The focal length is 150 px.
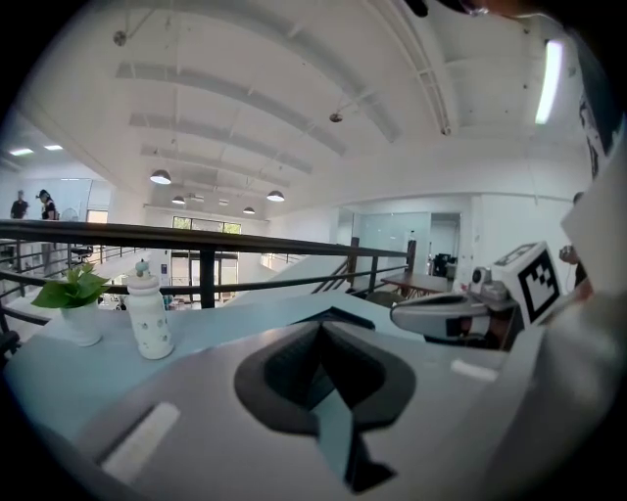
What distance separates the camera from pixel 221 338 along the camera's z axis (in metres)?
0.336

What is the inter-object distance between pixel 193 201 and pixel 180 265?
10.582 feet

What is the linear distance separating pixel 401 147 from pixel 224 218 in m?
6.860

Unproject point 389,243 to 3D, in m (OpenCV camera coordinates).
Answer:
(2.444, -0.225, 4.728)

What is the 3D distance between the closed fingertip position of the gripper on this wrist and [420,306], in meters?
0.115

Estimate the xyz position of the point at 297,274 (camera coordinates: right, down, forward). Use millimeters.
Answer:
(-354, 435, 2545)

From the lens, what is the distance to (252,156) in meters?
3.791

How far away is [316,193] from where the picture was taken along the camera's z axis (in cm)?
456.7

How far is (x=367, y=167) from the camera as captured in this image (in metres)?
3.252

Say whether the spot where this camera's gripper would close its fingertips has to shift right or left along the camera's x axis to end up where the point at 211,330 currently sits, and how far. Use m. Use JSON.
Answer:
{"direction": "left", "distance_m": 0.329}

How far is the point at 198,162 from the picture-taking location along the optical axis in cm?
343.5

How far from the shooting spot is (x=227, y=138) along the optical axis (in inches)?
115.39

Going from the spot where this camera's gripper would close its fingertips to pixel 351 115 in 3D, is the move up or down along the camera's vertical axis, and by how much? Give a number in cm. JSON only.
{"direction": "up", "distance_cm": 278.4}

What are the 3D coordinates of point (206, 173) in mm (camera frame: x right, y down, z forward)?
(-4076, -2797, 4293)

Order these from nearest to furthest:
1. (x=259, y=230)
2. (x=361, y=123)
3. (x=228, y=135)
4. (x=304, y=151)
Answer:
(x=361, y=123) → (x=228, y=135) → (x=304, y=151) → (x=259, y=230)

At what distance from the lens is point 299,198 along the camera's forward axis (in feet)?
17.176

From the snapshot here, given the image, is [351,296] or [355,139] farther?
[355,139]

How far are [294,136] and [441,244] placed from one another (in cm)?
723.8

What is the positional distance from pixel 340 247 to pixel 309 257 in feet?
5.567

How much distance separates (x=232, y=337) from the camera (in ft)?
1.153

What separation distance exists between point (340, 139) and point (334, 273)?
10.928 feet

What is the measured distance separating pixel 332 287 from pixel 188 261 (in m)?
7.031

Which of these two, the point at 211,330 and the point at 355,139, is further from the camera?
the point at 355,139

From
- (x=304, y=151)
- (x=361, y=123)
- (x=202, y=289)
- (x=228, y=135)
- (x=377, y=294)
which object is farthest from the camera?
(x=304, y=151)

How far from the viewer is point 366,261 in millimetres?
5071

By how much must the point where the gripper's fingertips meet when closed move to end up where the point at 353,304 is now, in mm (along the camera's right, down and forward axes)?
(166, 217, 576)
